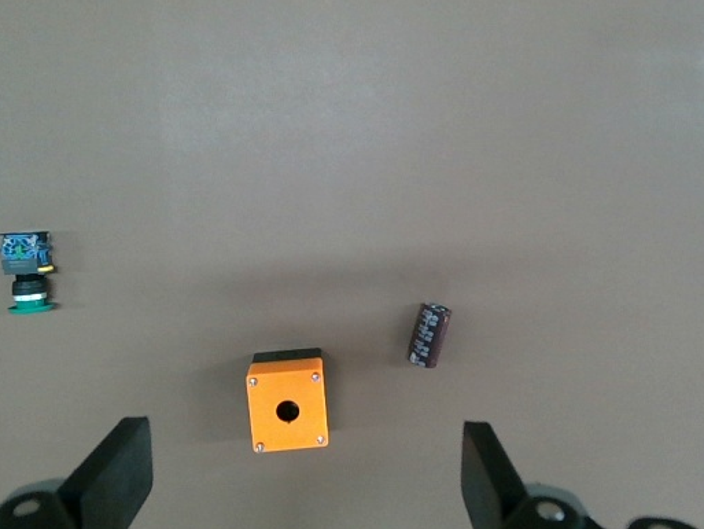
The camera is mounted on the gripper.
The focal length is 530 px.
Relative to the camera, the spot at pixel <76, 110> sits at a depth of 50 centimetres.
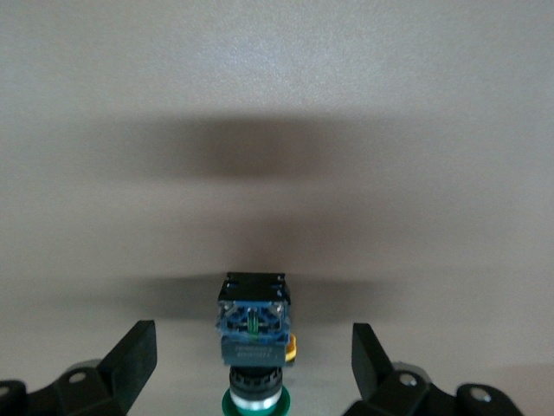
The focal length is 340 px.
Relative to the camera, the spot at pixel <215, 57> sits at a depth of 15 centimetres.
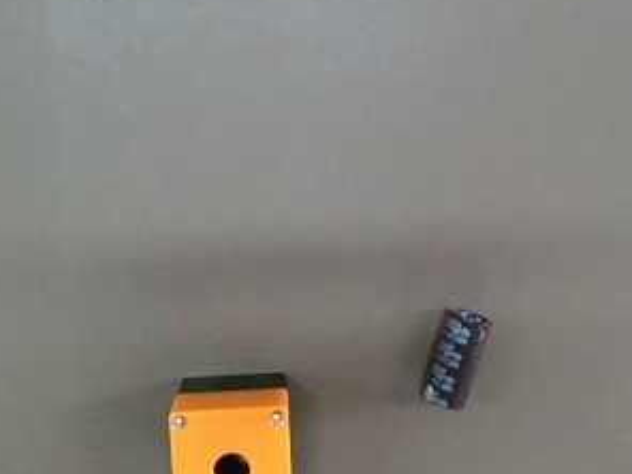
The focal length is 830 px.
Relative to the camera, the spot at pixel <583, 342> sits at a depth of 57 centimetres.
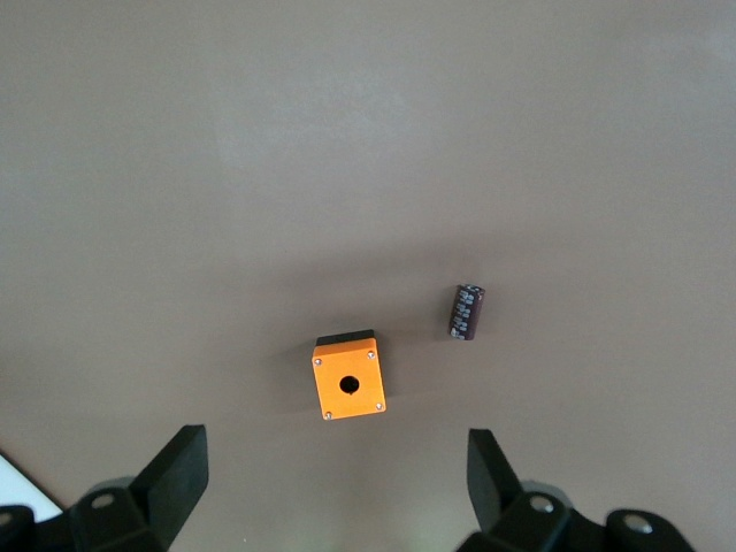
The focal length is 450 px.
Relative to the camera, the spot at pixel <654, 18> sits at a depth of 47 centimetres.
